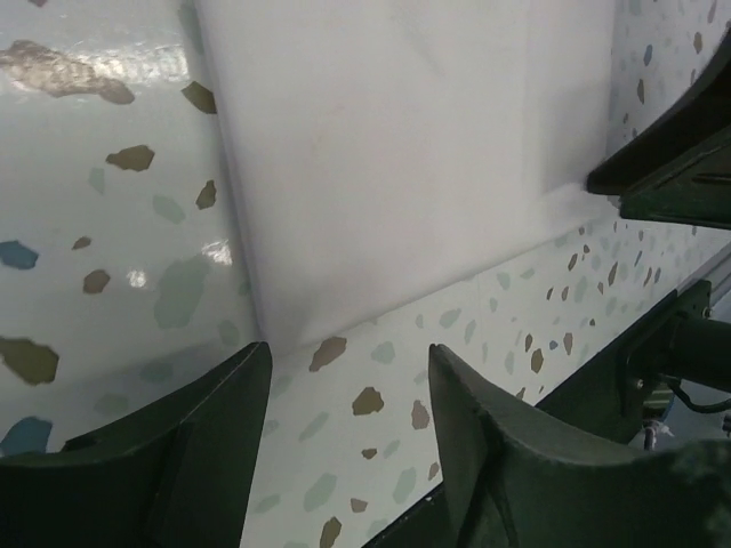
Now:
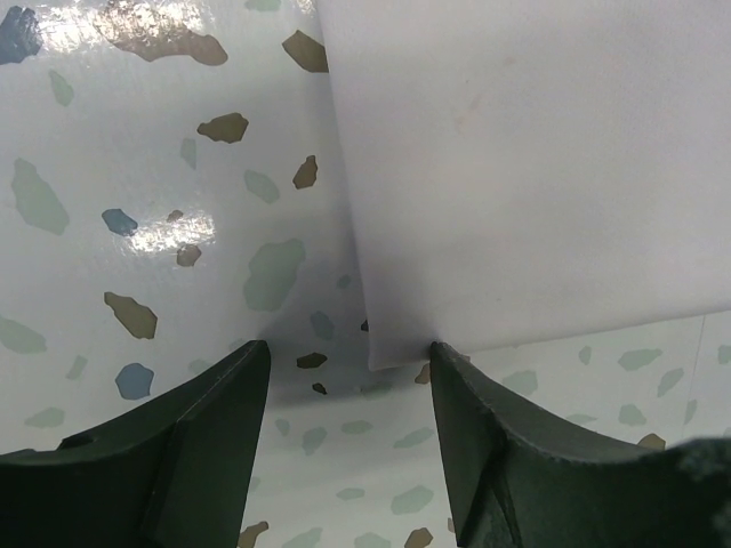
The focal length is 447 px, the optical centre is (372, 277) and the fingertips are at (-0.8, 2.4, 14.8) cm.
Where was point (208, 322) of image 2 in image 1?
[117, 351]
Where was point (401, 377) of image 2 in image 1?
[298, 369]
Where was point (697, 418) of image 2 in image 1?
[489, 356]
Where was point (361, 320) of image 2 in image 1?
[261, 322]
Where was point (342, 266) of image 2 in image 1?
[241, 275]
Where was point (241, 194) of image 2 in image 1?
[150, 217]
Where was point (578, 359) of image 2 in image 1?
[416, 325]
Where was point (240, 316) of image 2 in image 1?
[151, 338]
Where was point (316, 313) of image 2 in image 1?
[223, 322]
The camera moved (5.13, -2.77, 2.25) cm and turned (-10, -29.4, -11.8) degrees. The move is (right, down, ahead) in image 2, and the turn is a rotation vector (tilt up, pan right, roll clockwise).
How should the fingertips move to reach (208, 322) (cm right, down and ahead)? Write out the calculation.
Match in image 1: (117, 351)
Lens distortion: small
Without the rotation = (117, 351) rotated by (10, 29.4, 11.8) degrees = (369, 242)
Disparity in x = 369 - 208 = 161 px
Pixels from centre = 369 - 372 = -3 px
Depth = (focal length * move right - pixels from centre * move ahead) / disparity = (447 * 5.13 - (-3) * 2.25) / 161 = (2293.11 - (-6.75)) / 161 = 2299.86 / 161 = 14.3 cm
Right of the camera = (x - centre x) * depth / focal length = (208 - 372) * 14.3 / 447 = -5.2 cm
Down from the camera = (y - centre y) * depth / focal length = (322 - 277) * 14.3 / 447 = 1.4 cm
From the fingertips = (right, down, depth) - fingertips = (-5.2, 1.4, 14.3) - (-0.8, 2.4, 14.8) = (-4.4, -1.0, -0.5) cm
Between the fingers? maybe
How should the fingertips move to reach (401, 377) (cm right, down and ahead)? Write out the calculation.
Match in image 1: (298, 369)
Lens distortion: small
Without the rotation = (298, 369) rotated by (10, 29.4, 11.8) degrees = (523, 298)
Disparity in x = 523 - 401 = 122 px
Pixels from centre = 523 - 372 = 151 px
Depth = (focal length * move right - pixels from centre * move ahead) / disparity = (447 * 5.13 - 151 * 2.25) / 122 = (2293.11 - 339.75) / 122 = 1953.36 / 122 = 16.0 cm
Right of the camera = (x - centre x) * depth / focal length = (401 - 372) * 16.0 / 447 = 1.0 cm
Down from the camera = (y - centre y) * depth / focal length = (377 - 277) * 16.0 / 447 = 3.6 cm
From the fingertips = (right, down, depth) - fingertips = (1.0, 3.6, 16.0) - (-0.8, 2.4, 14.8) = (1.8, 1.2, 1.2) cm
Between the fingers? maybe
